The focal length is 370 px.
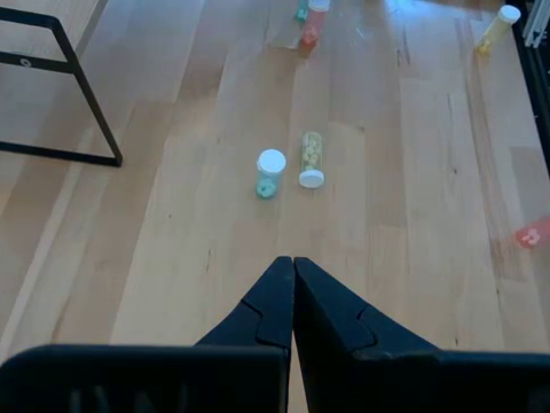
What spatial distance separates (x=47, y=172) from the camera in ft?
1.271

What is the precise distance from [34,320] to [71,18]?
0.863ft

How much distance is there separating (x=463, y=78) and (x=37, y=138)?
557 mm

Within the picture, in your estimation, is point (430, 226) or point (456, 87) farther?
point (456, 87)

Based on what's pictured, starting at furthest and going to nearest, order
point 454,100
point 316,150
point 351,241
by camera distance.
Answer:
point 454,100
point 316,150
point 351,241

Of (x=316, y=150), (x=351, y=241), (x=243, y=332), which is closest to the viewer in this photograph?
(x=243, y=332)

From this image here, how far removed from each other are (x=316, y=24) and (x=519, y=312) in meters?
0.413

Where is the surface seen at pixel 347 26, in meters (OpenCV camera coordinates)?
(0.105, -0.262, 0.548)

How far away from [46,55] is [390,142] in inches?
14.63

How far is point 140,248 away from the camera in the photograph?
1.204 feet

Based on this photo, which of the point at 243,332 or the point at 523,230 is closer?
the point at 243,332

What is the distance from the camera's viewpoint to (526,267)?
0.417m

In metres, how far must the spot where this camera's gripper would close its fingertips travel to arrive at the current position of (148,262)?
0.286

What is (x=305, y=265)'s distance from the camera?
97 millimetres

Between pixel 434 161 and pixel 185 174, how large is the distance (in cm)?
30.1

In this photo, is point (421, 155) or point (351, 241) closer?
point (351, 241)

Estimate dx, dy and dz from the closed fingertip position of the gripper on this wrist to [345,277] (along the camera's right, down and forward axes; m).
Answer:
(0.067, 0.052, 0.274)

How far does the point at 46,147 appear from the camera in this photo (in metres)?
0.401

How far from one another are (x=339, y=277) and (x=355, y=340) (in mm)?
330

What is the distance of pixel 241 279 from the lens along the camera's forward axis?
0.367 meters

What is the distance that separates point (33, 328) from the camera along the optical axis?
1.054 ft

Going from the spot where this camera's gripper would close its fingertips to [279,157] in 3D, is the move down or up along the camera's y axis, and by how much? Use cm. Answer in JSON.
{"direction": "up", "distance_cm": 6.8}

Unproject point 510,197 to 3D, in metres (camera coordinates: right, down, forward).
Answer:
(0.281, -0.010, 0.455)

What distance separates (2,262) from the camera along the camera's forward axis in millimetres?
341

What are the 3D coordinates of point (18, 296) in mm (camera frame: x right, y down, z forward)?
(-239, 84, 331)

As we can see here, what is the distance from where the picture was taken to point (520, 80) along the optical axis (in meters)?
0.545

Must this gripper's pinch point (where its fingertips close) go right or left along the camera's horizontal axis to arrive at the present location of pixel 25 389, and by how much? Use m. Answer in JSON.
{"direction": "left", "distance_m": 0.029}
